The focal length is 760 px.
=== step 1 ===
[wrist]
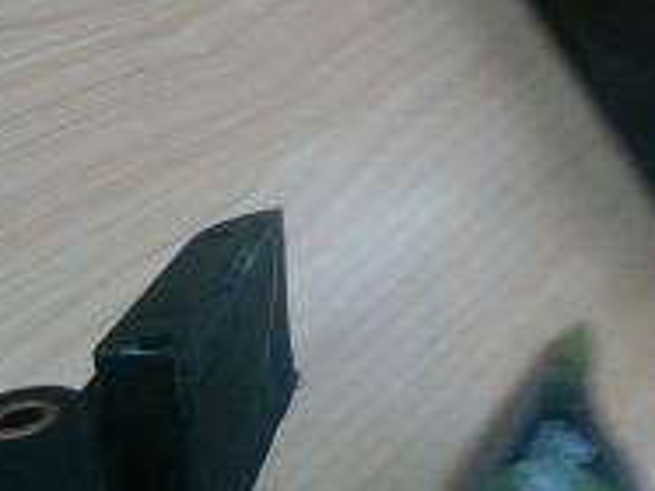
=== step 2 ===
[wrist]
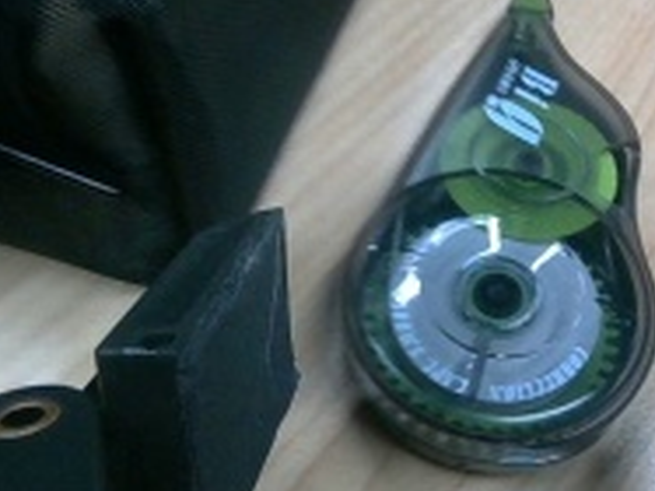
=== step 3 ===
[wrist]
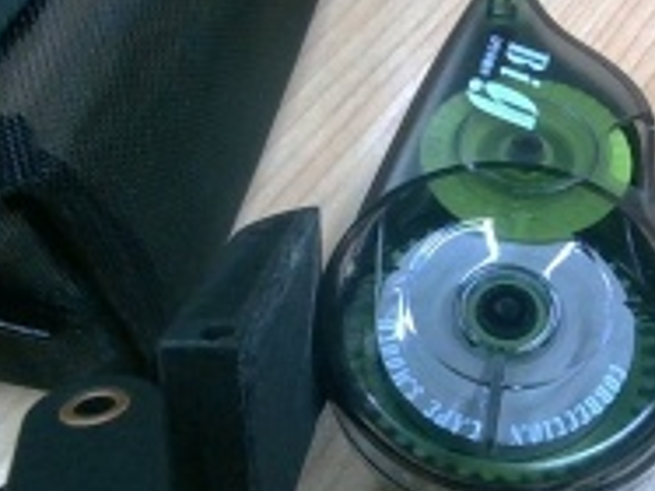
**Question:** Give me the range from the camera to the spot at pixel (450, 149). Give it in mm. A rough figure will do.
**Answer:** From the lens, the spot at pixel (450, 149) is about 98 mm away.

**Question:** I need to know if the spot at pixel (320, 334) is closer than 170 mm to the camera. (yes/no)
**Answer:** yes

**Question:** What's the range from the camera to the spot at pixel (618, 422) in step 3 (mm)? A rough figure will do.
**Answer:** From the lens, the spot at pixel (618, 422) in step 3 is about 83 mm away.

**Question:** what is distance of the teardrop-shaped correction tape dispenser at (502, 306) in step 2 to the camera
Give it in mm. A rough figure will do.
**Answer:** The teardrop-shaped correction tape dispenser at (502, 306) in step 2 lies at roughly 115 mm from the camera.

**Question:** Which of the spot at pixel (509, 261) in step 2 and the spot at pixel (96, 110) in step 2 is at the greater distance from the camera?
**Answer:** Of the spot at pixel (509, 261) in step 2 and the spot at pixel (96, 110) in step 2, the one with the larger depth is the spot at pixel (509, 261) in step 2.

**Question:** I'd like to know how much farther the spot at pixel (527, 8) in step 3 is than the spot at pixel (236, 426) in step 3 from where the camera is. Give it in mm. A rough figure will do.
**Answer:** From the camera, the spot at pixel (527, 8) in step 3 is more distant than the spot at pixel (236, 426) in step 3 by 40 mm.

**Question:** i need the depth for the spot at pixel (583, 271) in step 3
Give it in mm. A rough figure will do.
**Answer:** In camera coordinates, the spot at pixel (583, 271) in step 3 has a depth of 89 mm.

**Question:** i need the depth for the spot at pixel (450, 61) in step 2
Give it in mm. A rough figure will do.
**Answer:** Along the camera's viewing axis, the spot at pixel (450, 61) in step 2 is 160 mm out.

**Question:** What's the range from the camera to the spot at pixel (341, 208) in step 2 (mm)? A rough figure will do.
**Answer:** The camera is separated from the spot at pixel (341, 208) in step 2 by 142 mm.

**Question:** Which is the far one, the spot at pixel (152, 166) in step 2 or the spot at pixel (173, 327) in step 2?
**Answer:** When the spot at pixel (152, 166) in step 2 and the spot at pixel (173, 327) in step 2 are compared by camera distance, the farther is the spot at pixel (152, 166) in step 2.

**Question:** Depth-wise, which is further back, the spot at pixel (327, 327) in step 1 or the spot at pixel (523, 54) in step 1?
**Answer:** Checking the spot at pixel (327, 327) in step 1 against the spot at pixel (523, 54) in step 1, the farther from the camera turns out to be the spot at pixel (523, 54) in step 1.

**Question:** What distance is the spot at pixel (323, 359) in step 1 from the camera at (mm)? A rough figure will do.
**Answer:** Seen from the camera, the spot at pixel (323, 359) in step 1 lies at a depth of 180 mm.

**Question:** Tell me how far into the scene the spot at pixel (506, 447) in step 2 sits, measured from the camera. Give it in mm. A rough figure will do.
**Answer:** The spot at pixel (506, 447) in step 2 sits 106 mm from the camera.

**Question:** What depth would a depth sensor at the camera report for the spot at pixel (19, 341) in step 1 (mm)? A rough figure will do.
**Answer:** Along the camera's viewing axis, the spot at pixel (19, 341) in step 1 is 181 mm out.

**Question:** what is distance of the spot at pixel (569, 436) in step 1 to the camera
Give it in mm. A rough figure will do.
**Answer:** The range from the camera to the spot at pixel (569, 436) in step 1 is 154 mm.

